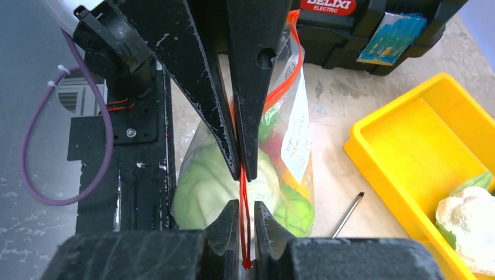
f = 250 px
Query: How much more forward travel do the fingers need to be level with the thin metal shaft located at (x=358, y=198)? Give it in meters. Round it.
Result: About 0.14 meters
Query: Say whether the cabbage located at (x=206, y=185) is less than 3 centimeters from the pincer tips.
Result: No
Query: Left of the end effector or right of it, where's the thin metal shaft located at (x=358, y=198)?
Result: Right
